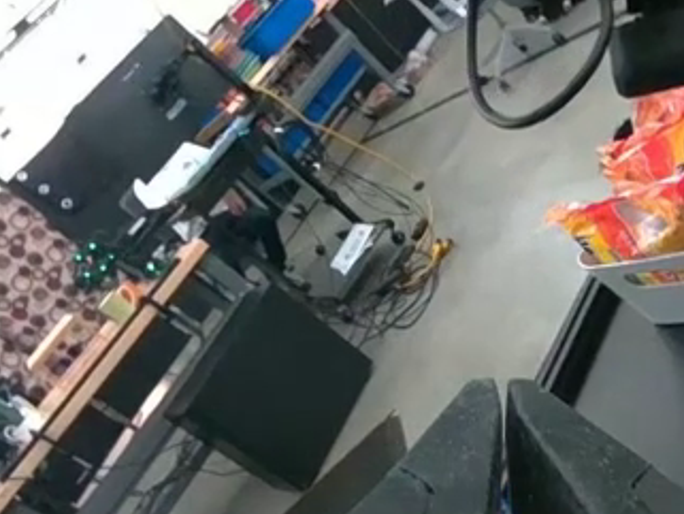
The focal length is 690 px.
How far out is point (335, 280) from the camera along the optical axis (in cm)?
357.5

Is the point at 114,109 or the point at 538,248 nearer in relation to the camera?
the point at 538,248

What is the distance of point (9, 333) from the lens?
4.11 m

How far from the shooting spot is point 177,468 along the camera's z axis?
3.05 metres

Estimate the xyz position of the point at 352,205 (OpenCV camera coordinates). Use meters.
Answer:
(0.083, -0.317, 4.392)

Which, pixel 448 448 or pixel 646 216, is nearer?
pixel 448 448

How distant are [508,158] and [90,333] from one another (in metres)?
2.08

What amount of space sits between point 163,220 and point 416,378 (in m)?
1.35

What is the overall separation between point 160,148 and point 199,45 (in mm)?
481

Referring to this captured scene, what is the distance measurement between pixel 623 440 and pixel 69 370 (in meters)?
2.93

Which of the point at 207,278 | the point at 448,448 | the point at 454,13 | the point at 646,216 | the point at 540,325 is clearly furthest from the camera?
the point at 454,13

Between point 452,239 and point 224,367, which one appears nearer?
point 224,367

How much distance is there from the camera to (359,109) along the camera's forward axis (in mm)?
5403

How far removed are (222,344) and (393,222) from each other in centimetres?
129.9

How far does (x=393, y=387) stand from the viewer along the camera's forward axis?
2.67 meters

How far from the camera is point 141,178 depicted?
3266 mm

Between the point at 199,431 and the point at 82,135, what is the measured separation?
144.2 cm

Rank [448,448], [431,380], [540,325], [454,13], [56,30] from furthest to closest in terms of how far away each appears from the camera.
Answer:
[56,30] > [454,13] > [431,380] > [540,325] > [448,448]

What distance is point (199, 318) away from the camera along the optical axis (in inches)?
120.46

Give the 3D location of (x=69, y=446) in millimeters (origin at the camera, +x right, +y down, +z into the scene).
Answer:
(-1030, 730, 2771)

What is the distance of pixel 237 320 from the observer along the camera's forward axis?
106.27 inches

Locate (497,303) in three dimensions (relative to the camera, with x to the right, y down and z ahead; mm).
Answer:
(568, 170, 2454)

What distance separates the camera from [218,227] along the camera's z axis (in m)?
3.15
